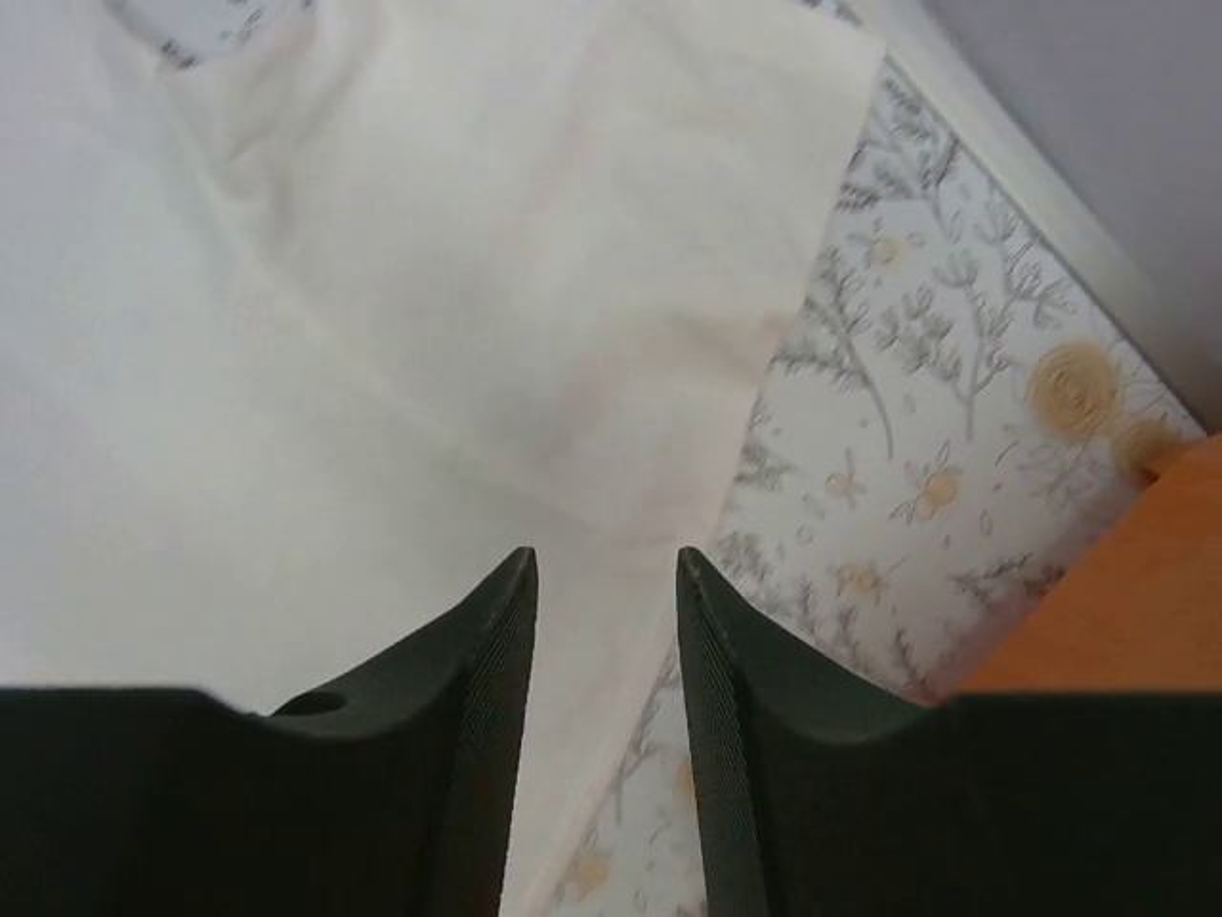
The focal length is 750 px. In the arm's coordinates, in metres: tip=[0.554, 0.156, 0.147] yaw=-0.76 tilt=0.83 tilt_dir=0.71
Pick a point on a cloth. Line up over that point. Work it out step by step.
Cloth: at (392, 295)
Spot straight below the gripper: (571, 501)
Error right in the image ≈ -0.063 m
Error up in the image ≈ 0.074 m
Image right, in the arm's axes = (cos(yaw), sin(yaw)) = (cos(-0.76), sin(-0.76)) = (0.725, -0.689)
Image up, in the arm's axes = (-sin(yaw), cos(yaw)) = (0.689, 0.725)
Move = error right * image right + error up * image up = -0.063 * (0.725, -0.689) + 0.074 * (0.689, 0.725) = (0.005, 0.097) m
Target = tip + move = (0.554, 0.156) + (0.005, 0.097) = (0.559, 0.253) m
Distance to move = sqrt(0.005^2 + 0.097^2) = 0.097 m
Lined up already (within 0.02 m)? 0.097 >= 0.02, so no
